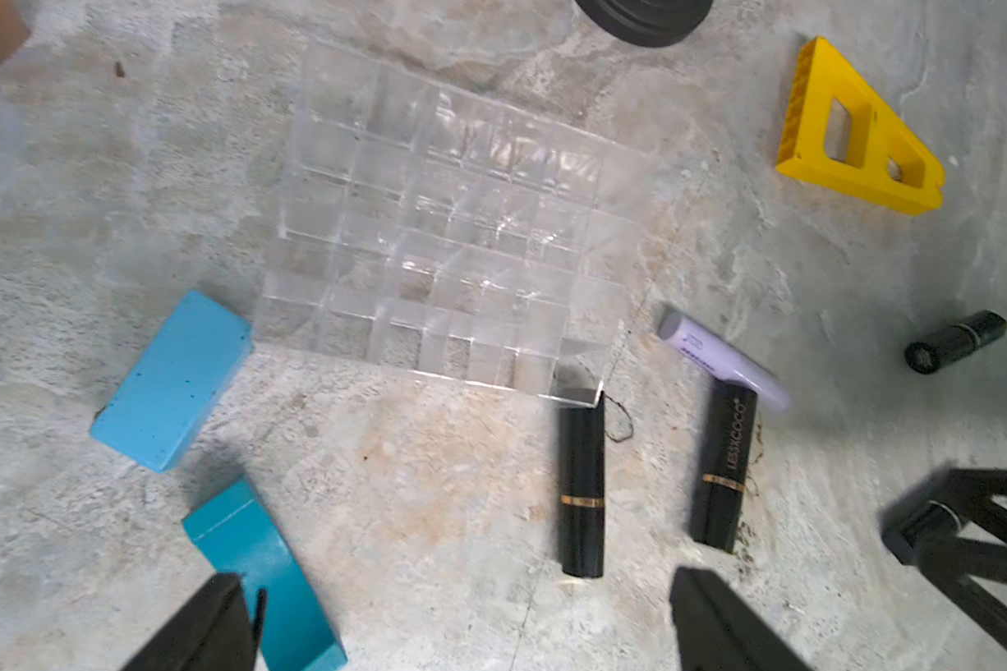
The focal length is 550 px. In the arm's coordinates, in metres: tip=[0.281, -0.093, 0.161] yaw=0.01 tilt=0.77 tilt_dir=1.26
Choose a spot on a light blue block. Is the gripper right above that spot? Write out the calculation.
Light blue block: at (153, 417)
Where the gripper would land: (357, 503)
Offset right in the image ≈ -0.076 m
Offset up in the image ≈ 0.032 m
Image right, in the arm's axes = (cos(yaw), sin(yaw)) = (cos(0.01), sin(0.01)) = (1.000, 0.010)
Image up, in the arm's axes = (-sin(yaw), cos(yaw)) = (-0.010, 1.000)
Move = offset right × image right + offset up × image up = -0.076 × (1.000, 0.010) + 0.032 × (-0.010, 1.000) = (-0.076, 0.031) m
New position = tip + move = (0.281, -0.093) + (-0.076, 0.031) = (0.205, -0.062) m
Distance to move = √((-0.076)² + 0.031²) = 0.082 m
Lined up (within 0.02 m)? 0.082 ≥ 0.02, so no
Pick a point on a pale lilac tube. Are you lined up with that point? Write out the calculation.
Pale lilac tube: at (683, 332)
Where the gripper would land: (357, 503)
Offset right in the image ≈ 0.167 m
Offset up in the image ≈ 0.075 m
Image right, in the arm's axes = (cos(yaw), sin(yaw)) = (cos(0.01), sin(0.01)) = (1.000, 0.010)
Image up, in the arm's axes = (-sin(yaw), cos(yaw)) = (-0.010, 1.000)
Move = offset right × image right + offset up × image up = 0.167 × (1.000, 0.010) + 0.075 × (-0.010, 1.000) = (0.166, 0.077) m
New position = tip + move = (0.281, -0.093) + (0.166, 0.077) = (0.447, -0.016) m
Distance to move = √(0.166² + 0.077²) = 0.183 m
Lined up (within 0.02 m)? 0.183 ≥ 0.02, so no
